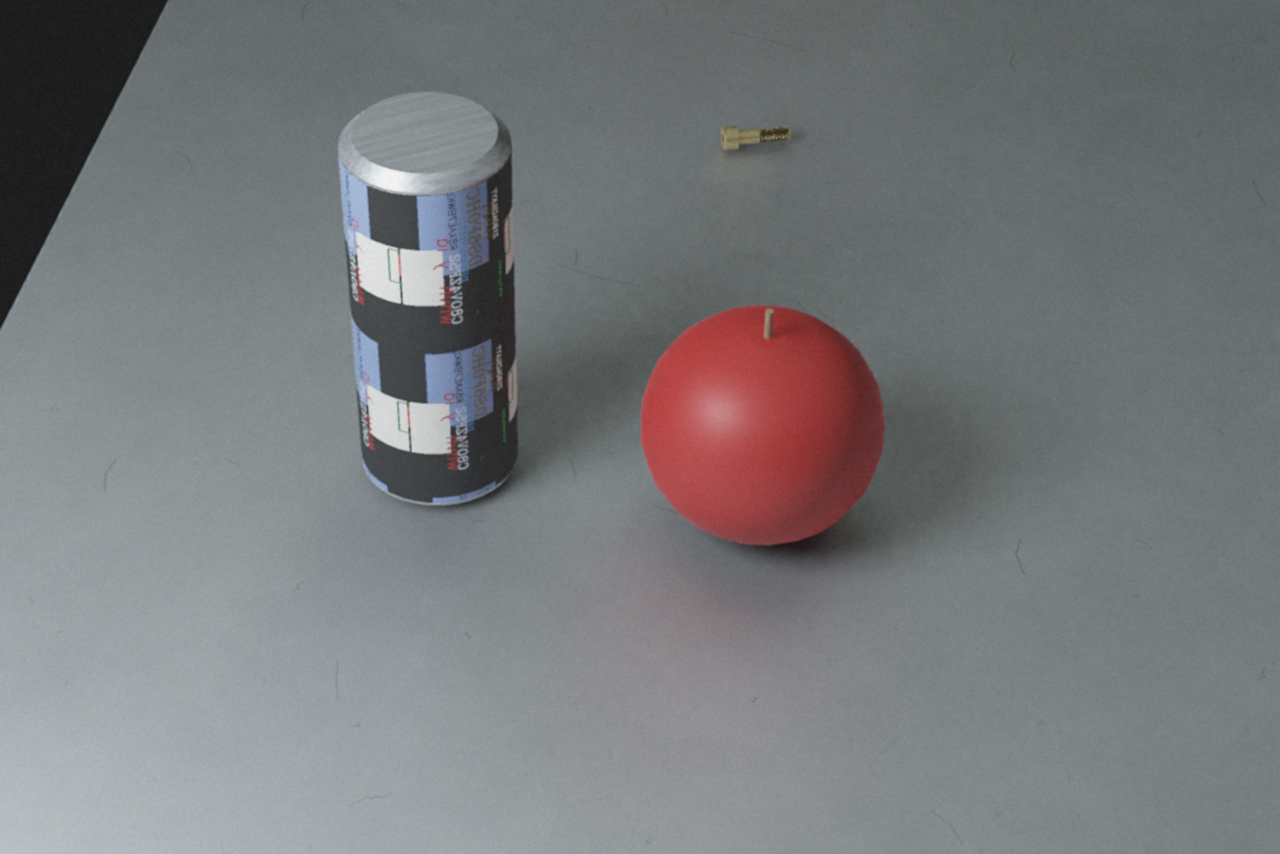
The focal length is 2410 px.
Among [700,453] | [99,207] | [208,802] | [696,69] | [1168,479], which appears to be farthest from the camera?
[696,69]

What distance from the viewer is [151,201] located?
936 mm

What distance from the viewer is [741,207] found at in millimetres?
940

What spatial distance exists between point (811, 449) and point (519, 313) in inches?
6.95

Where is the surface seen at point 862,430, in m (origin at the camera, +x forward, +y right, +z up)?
(0.759, 0.070, -0.001)

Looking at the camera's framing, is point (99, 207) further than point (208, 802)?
Yes

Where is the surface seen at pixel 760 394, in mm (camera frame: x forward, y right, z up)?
(747, 37, 10)

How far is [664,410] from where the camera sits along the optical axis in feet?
2.50

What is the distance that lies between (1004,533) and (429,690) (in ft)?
0.66

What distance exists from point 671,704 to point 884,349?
0.634 ft

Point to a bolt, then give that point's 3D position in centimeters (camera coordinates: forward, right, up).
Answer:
[752, 136], at (96.7, 4.5, 11.7)

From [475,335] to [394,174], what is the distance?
6.5 cm

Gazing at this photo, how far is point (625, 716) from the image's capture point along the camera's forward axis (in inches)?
28.93

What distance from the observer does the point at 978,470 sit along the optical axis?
0.82 metres

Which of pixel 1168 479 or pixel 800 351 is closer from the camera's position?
pixel 800 351

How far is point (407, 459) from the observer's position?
2.587 ft

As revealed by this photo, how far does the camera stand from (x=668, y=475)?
30.12 inches

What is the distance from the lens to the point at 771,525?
29.94 inches
